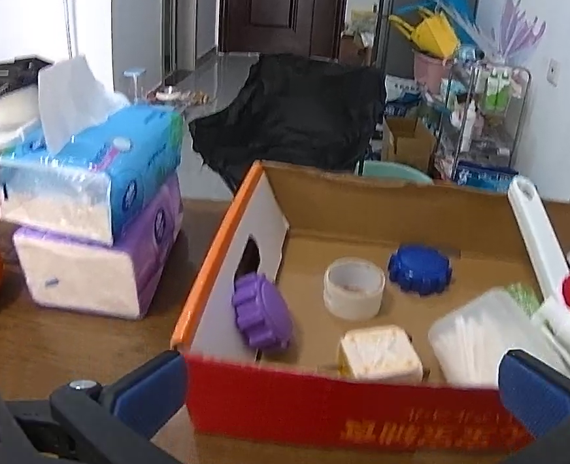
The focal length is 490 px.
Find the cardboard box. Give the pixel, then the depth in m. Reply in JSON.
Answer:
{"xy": [347, 402], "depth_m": 0.231}

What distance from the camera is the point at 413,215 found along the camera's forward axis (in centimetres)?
42.2

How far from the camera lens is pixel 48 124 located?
28.8cm

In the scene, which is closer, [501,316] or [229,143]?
[501,316]

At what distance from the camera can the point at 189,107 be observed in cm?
291.5

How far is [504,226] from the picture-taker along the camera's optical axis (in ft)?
1.353

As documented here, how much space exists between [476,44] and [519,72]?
0.507 m

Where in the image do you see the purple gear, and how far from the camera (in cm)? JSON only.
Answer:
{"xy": [260, 309], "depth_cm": 29.8}

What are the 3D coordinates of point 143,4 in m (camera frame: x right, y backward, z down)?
(-0.907, -2.713, -1.387)

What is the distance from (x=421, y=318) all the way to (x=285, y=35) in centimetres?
443.5

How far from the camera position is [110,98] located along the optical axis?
38.2 centimetres

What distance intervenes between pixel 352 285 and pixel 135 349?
0.562 feet

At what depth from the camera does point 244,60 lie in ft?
13.963

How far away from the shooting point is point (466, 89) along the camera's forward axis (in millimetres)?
1844

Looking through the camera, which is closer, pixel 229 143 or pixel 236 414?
pixel 236 414

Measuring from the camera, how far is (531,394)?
109 millimetres

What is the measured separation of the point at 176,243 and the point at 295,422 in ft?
0.765

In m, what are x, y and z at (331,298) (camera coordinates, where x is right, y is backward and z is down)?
(0.033, -0.357, 0.049)

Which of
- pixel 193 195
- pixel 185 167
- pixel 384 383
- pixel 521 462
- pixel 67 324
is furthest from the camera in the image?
pixel 185 167
